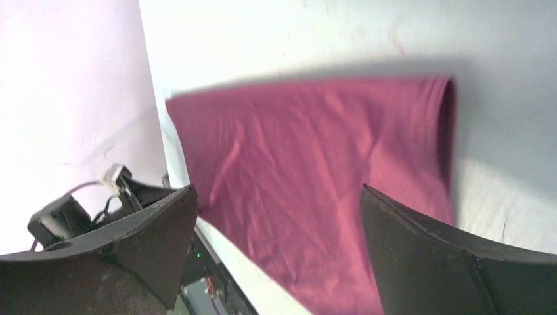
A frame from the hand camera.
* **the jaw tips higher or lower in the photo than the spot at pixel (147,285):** Higher.
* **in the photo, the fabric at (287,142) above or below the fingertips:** Above.
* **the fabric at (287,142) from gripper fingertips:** 4.6 in.
